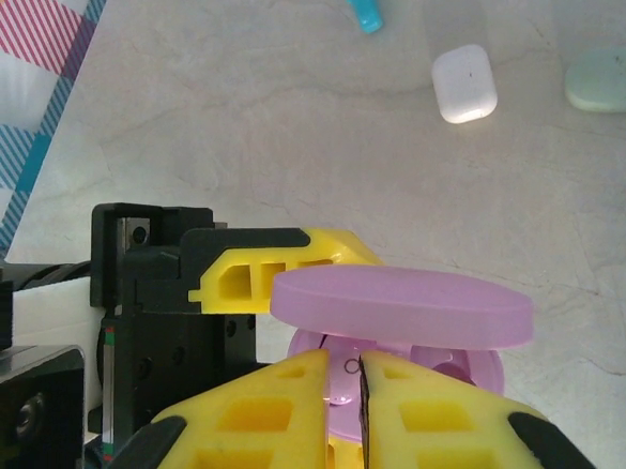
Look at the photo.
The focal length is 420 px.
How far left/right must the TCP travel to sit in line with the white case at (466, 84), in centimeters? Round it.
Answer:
For the white case at (466, 84): 10 centimeters right.
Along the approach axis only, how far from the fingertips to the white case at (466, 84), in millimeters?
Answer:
266 millimeters more.
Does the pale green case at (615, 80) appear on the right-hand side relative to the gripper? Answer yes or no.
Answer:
yes
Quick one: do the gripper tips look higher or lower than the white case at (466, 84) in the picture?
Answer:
The gripper tips are lower in the picture.
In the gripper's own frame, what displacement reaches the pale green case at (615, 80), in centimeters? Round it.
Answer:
Move 18 centimeters right, 3 centimeters up and 22 centimeters forward.
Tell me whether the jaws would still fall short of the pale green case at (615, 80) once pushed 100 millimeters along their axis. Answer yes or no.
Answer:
yes
